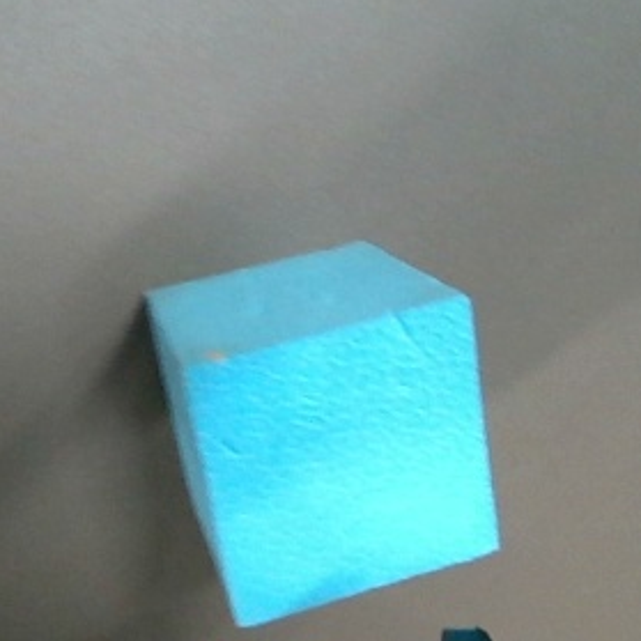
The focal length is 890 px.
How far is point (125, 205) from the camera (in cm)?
21.6
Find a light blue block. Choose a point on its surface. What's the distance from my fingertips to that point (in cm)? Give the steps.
Where the fingertips would meet: at (181, 639), depth ≈ 16.4 cm
Light blue block: at (318, 371), depth ≈ 17.4 cm
Forward = object depth − fingertip depth = 17.4 − 16.4 = 1.0 cm
Right of the fingertips ≈ 2.6 cm
Down from the fingertips ≈ -4.9 cm
Total distance = √(forward² + right² + down²) = √(1.0² + 2.6² + (-4.9)²) = 5.6 cm
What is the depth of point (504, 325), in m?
0.24
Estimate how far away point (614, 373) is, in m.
0.26
